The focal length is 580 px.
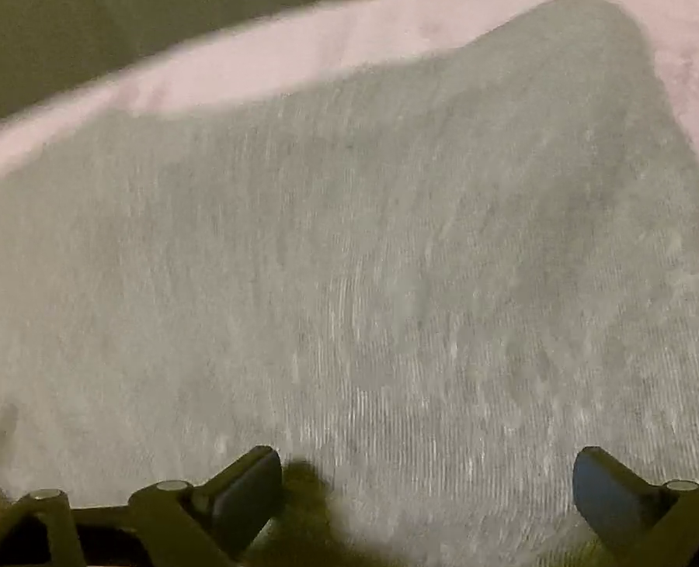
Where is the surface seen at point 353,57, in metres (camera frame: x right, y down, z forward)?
(-0.001, -0.160, 0.380)

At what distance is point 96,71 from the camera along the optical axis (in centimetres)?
128.0

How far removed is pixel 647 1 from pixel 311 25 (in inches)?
10.60

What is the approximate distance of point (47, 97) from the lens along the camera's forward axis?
133.0 cm

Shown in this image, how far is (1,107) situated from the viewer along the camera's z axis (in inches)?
52.97

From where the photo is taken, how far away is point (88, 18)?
1170mm

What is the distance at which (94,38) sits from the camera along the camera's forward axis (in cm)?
121.2

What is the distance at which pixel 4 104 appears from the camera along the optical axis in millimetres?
1340

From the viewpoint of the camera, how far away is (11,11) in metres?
1.134

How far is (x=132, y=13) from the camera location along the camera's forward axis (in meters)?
1.167

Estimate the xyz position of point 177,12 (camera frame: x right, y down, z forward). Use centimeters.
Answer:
(-41.0, -62.3, 116.7)

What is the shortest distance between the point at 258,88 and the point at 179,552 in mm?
370
